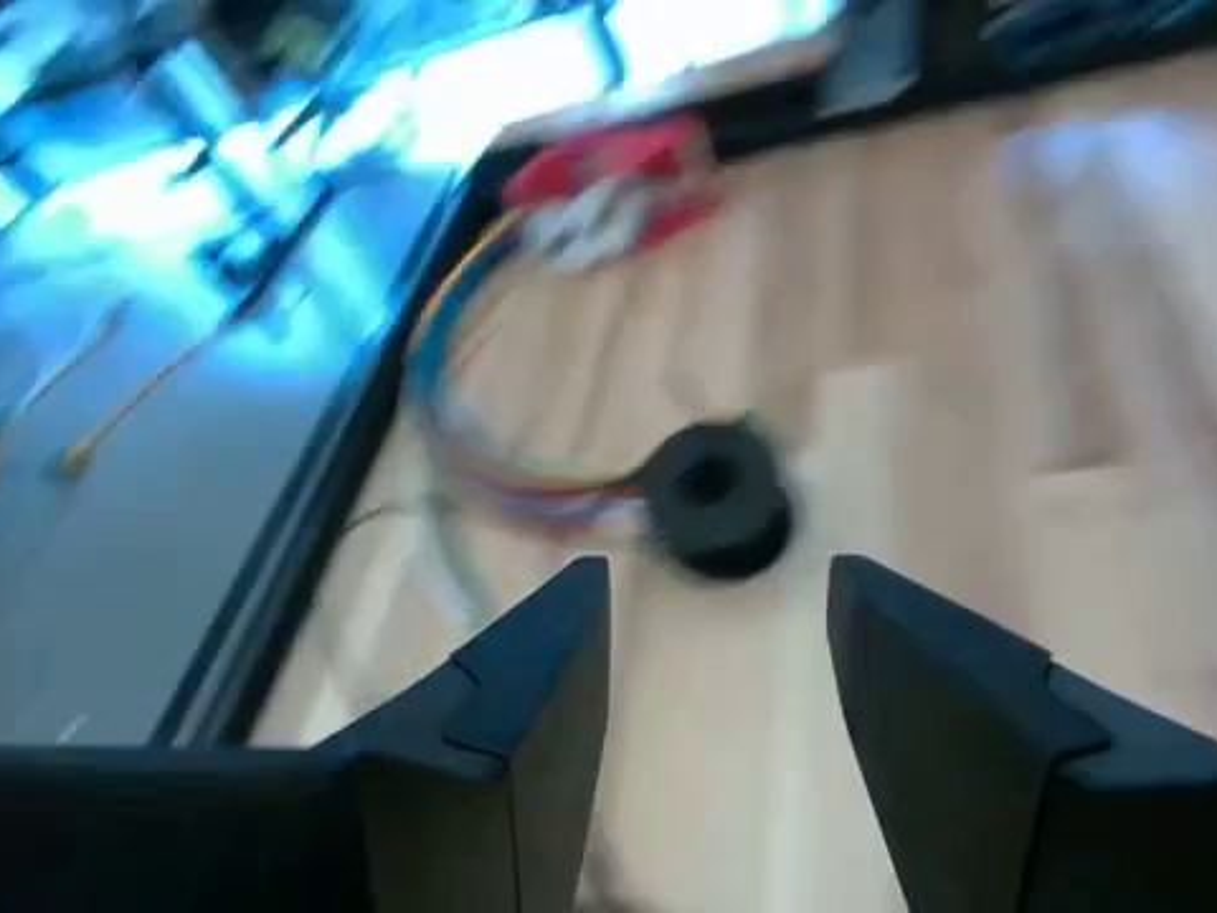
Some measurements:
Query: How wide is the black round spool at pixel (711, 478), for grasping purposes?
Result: 5.8 cm
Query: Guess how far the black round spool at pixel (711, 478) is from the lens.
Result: 36.4 cm
